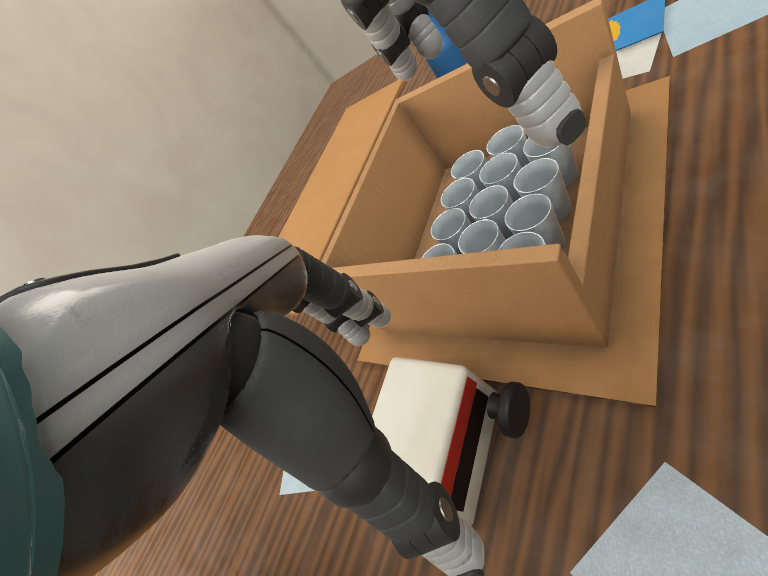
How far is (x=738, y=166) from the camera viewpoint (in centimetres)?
38.4

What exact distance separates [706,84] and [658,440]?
43.8 centimetres

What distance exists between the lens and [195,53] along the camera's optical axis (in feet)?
6.779

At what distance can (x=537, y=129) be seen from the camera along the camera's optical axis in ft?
0.371

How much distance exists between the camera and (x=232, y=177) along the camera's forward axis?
2.199 m

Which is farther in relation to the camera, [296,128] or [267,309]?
[296,128]

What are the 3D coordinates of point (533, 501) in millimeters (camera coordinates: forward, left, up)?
(346, -140, -199)

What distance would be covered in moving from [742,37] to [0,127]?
2281mm

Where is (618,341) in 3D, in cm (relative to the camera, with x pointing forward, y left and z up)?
(36.4, -23.0, -5.3)

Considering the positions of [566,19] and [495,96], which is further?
[566,19]

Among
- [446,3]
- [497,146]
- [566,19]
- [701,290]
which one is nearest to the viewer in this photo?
[446,3]

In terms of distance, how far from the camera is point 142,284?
0.222 feet

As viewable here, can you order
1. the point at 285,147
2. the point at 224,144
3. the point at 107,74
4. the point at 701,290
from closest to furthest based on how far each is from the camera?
1. the point at 701,290
2. the point at 107,74
3. the point at 224,144
4. the point at 285,147

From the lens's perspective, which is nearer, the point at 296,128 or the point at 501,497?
the point at 501,497

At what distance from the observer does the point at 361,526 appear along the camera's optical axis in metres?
0.440

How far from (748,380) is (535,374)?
16.5cm

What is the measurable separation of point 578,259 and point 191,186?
216.6 cm

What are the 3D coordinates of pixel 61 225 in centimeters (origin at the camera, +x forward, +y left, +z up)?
(162.9, 142.0, 27.5)

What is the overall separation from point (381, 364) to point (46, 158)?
6.294 feet

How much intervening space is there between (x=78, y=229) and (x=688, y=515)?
7.126 feet

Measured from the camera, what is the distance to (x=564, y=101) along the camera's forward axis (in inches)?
4.28

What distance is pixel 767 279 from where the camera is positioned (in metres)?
0.322

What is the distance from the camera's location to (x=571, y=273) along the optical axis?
28.9 centimetres
